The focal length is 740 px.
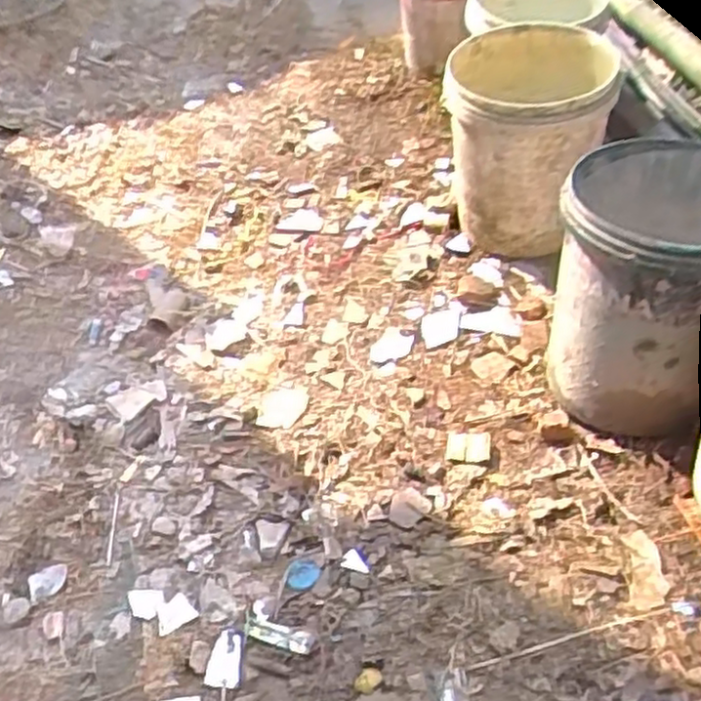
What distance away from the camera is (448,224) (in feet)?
5.486

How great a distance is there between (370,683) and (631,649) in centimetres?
34.8

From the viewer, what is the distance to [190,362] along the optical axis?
1.442 meters

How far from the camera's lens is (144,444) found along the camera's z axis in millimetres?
1314

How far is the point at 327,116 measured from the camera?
2100mm

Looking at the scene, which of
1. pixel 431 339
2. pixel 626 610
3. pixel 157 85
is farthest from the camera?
pixel 157 85

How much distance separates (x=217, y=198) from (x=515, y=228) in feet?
2.395

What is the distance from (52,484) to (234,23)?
73.75 inches

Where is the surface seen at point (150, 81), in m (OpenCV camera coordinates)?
(-0.631, -0.851, 2.349)

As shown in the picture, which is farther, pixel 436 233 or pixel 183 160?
pixel 183 160

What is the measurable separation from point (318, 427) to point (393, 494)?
193mm

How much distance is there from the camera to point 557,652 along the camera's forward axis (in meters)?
0.996

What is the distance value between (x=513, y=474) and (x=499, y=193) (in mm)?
600

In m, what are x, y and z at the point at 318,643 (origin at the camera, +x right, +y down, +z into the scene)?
(-0.044, 0.411, 1.040)

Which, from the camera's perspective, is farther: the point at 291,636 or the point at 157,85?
the point at 157,85

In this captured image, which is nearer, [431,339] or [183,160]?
[431,339]

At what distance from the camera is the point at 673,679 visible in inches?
37.42

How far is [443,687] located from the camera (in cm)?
98.5

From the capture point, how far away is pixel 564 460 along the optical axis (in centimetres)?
119.6

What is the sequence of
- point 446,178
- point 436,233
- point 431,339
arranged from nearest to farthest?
point 431,339 < point 436,233 < point 446,178

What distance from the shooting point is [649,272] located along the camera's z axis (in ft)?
3.270

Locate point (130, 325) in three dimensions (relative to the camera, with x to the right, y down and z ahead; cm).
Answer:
(-45.3, -5.1, 152.7)

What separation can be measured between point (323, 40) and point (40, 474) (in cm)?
178.5
